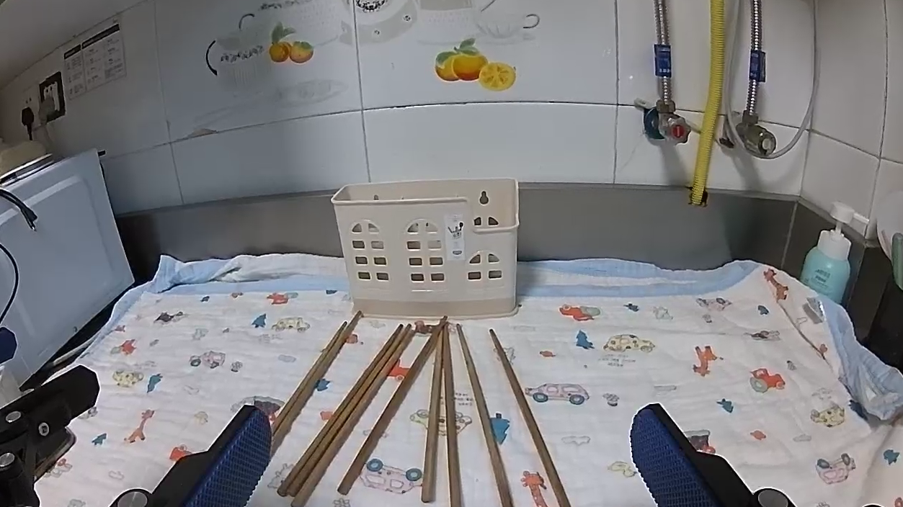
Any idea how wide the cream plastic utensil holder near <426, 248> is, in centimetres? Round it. 19 centimetres
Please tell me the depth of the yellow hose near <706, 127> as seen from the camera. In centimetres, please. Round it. 49 centimetres
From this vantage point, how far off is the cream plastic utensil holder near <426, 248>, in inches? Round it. 18 inches
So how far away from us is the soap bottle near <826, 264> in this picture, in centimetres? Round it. 39 centimetres
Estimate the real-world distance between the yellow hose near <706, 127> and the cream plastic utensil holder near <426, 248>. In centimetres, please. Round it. 40 centimetres
